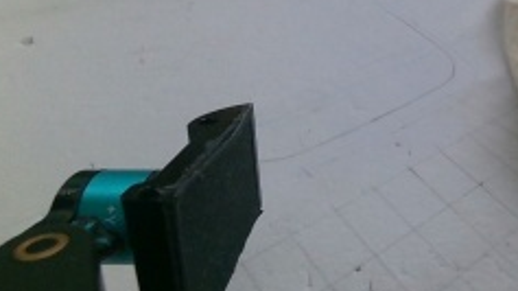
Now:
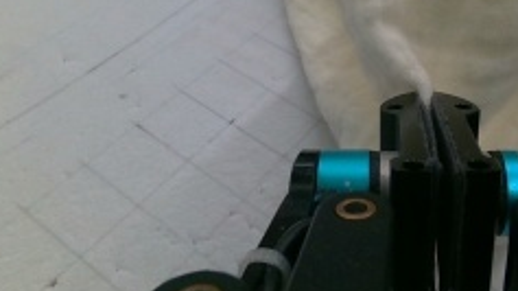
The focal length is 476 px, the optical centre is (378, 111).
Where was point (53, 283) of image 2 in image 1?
[358, 269]
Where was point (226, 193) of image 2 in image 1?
[479, 238]
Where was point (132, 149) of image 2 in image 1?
[407, 186]
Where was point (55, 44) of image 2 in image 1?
[348, 95]
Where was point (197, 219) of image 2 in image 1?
[459, 252]
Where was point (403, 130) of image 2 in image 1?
moved
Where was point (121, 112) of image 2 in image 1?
[397, 156]
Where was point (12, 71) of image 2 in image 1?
[321, 107]
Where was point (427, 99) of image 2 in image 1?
out of view
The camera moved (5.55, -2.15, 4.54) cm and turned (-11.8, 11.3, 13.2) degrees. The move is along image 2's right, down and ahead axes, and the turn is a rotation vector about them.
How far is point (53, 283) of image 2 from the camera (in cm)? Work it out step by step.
Match in image 1: (358, 269)
Lens distortion: small
With the camera's turn undone = (358, 269) rotated by (11.8, -11.3, -13.2) degrees = (291, 179)
Parallax in x = 291 - 53 = 238 px
Pixels from centre = 291 - 378 = -87 px
Depth = (focal length · move right - pixels from centre · move ahead) / parallax = (476 · 5.55 - (-87) · 4.54) / 238 = (2641.8 - (-394.98)) / 238 = 3036.78 / 238 = 12.8 cm
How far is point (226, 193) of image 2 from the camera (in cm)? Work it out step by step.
Match in image 1: (479, 238)
Lens distortion: small
With the camera's turn undone = (479, 238) rotated by (11.8, -11.3, -13.2) degrees = (396, 121)
Parallax in x = 396 - 226 = 170 px
Pixels from centre = 396 - 378 = 18 px
Depth = (focal length · move right - pixels from centre · move ahead) / parallax = (476 · 5.55 - 18 · 4.54) / 170 = (2641.8 - 81.72) / 170 = 2560.08 / 170 = 15.1 cm
